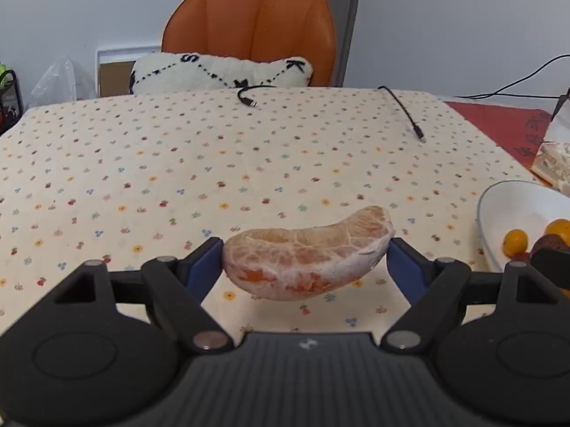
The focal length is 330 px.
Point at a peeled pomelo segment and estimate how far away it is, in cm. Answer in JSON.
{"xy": [307, 253], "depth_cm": 13.1}
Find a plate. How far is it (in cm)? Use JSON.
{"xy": [515, 206], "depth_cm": 28.5}
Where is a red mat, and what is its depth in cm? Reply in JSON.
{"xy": [502, 126], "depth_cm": 54.5}
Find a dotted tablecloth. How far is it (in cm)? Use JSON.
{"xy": [178, 171], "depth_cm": 29.9}
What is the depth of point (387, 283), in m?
0.223
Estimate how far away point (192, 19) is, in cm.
79.6
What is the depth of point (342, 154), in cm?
36.4
